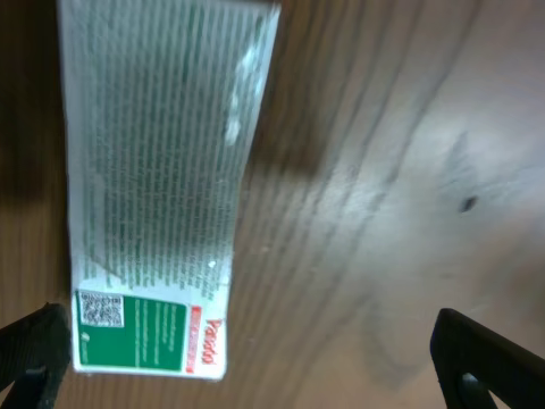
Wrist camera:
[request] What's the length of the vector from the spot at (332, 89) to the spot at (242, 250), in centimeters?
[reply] I get 6.6 centimeters.
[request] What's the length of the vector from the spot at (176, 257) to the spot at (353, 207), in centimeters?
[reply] I get 6.9 centimeters.
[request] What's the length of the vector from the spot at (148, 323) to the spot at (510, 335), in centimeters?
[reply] I get 17.1 centimeters.
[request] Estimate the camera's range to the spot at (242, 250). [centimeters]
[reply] 14.1 centimeters, roughly.
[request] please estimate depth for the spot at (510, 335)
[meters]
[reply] Its depth is about 0.183 meters.
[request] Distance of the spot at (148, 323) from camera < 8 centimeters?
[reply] no
